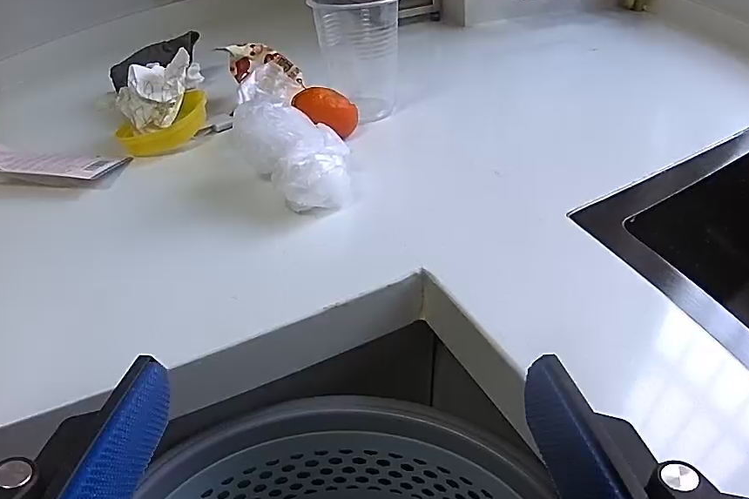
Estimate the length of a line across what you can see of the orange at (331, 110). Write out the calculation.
Actual size: about 4.8 cm
Edge pixels: (297, 91), (357, 125)
Size in the image = sqrt((357 - 297)^2 + (125 - 91)^2) = 69 px
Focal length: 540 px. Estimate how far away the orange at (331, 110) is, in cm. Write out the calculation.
Distance = focal length * actual size / size in the image = 540 * 4.8 / 69 = 37.6 cm
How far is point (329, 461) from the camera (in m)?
0.306
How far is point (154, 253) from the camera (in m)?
0.296
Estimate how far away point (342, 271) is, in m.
0.272
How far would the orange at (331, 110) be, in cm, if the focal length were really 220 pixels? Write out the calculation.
Distance = focal length * actual size / size in the image = 220 * 4.8 / 69 = 15.3 cm
